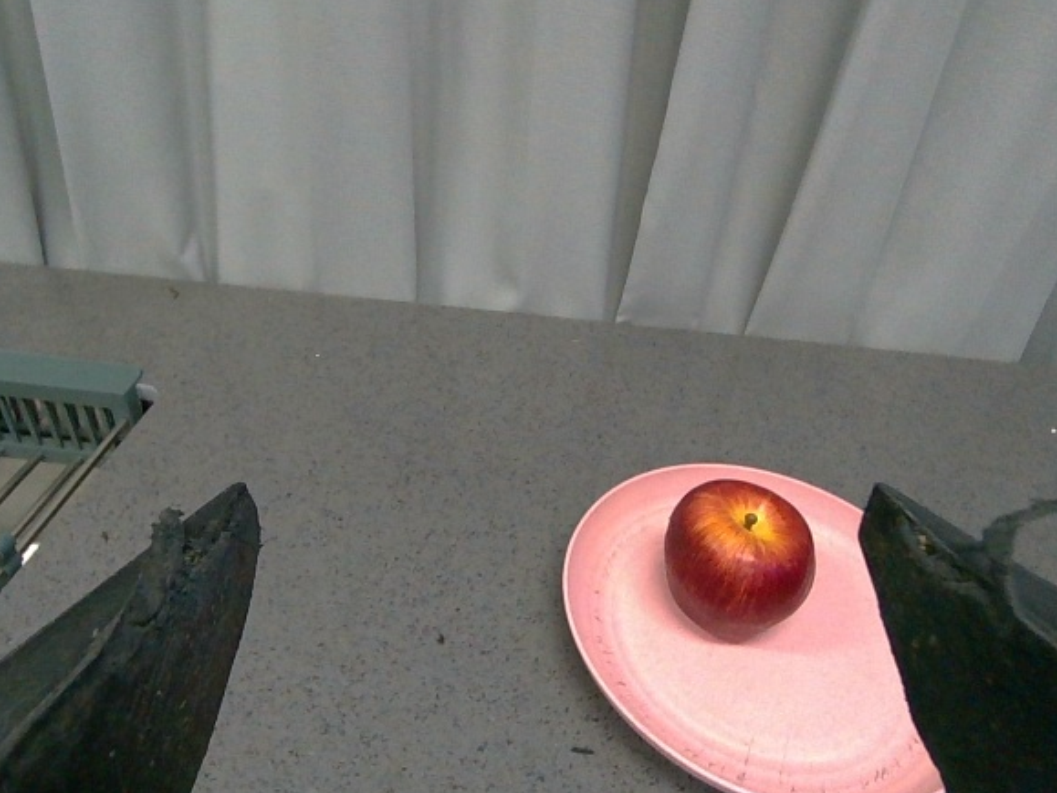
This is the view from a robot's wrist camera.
width of the apple in scene: 77 millimeters
